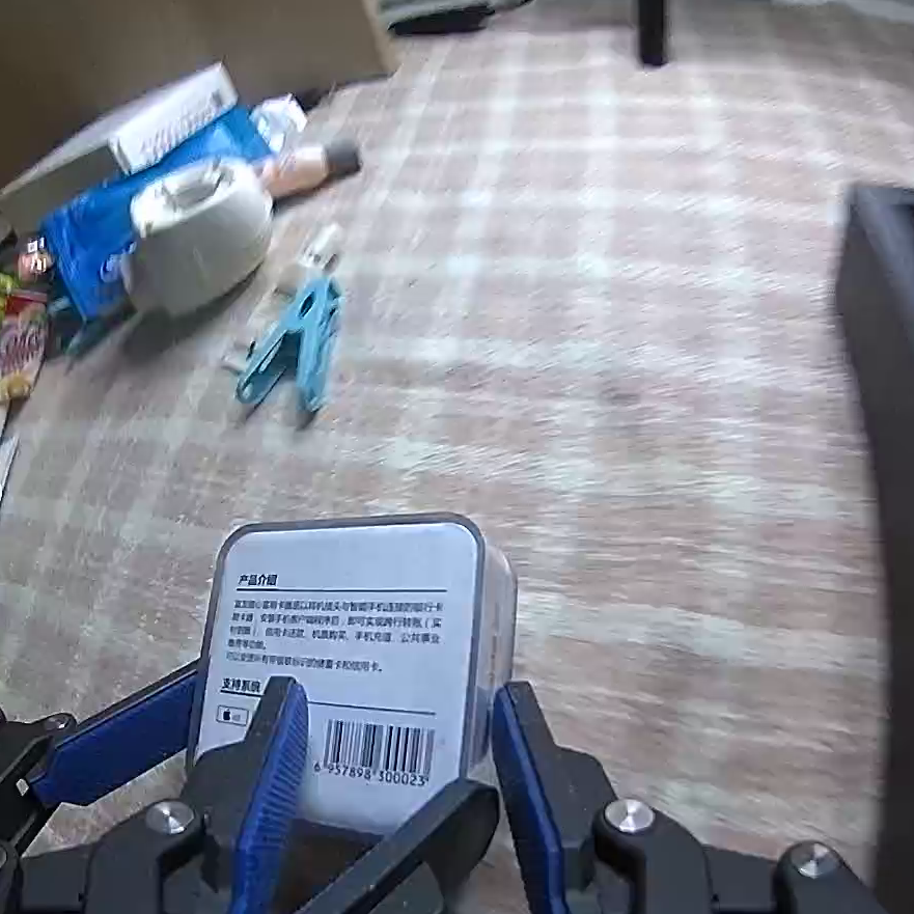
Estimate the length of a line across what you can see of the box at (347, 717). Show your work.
Physical span ≈ 6.5 cm
Opposite edges: (333, 829), (374, 517)
Span in the image = sqrt((374 - 333)^2 + (829 - 517)^2) = 315 px
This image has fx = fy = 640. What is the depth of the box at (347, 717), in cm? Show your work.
Distance from the camera = focal length * physical span / span in the image = 640 * 6.5 / 315 = 13.2 cm
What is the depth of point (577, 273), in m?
0.20
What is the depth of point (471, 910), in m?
0.13
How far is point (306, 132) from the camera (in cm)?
29.8
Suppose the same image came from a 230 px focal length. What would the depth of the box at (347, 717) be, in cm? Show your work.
Distance from the camera = focal length * physical span / span in the image = 230 * 6.5 / 315 = 4.7 cm
